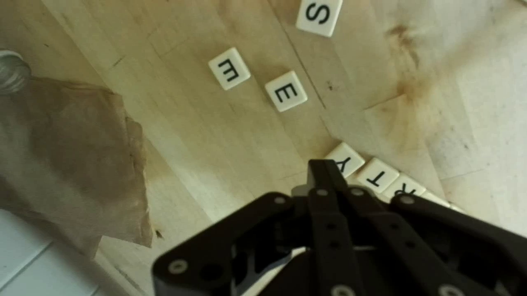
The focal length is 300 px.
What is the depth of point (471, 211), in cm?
18.7
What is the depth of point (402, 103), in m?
0.164
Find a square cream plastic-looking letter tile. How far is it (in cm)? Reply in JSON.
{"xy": [377, 176], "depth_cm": 18.7}
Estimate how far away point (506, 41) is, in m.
0.139
